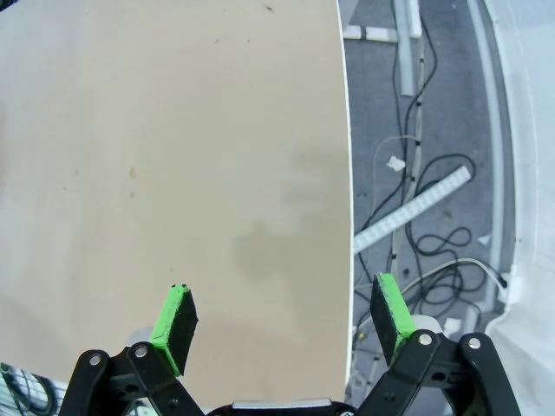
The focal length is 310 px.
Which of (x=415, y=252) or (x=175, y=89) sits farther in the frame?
(x=415, y=252)

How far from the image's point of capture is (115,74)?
294 mm

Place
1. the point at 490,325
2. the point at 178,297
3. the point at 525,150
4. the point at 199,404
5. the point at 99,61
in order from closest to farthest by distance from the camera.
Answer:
the point at 178,297, the point at 99,61, the point at 199,404, the point at 525,150, the point at 490,325

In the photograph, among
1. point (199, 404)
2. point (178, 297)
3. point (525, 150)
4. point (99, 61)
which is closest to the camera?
point (178, 297)

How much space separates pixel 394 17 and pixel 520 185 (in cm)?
89.1

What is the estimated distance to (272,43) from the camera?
28.9cm

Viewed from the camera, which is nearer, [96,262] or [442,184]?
[96,262]

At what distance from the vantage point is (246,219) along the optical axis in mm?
308

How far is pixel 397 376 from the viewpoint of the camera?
74 millimetres

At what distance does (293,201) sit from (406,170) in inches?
38.37

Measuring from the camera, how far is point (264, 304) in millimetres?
318

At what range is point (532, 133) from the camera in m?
0.936

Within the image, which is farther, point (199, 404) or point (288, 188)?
point (199, 404)

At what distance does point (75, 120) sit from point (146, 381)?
337 mm

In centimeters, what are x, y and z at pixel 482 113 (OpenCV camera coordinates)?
(87.2, -43.0, 109.4)

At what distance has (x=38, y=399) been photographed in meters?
0.449

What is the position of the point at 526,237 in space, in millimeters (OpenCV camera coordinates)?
(1061, 102, 1041)

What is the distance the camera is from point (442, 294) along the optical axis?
1.185m

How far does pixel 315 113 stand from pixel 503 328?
1.459 meters

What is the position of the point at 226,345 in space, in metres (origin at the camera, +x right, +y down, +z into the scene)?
(-0.057, 0.145, 0.324)

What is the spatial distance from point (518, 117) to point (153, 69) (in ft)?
4.526

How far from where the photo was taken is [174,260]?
314 millimetres

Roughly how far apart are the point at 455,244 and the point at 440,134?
1.497ft
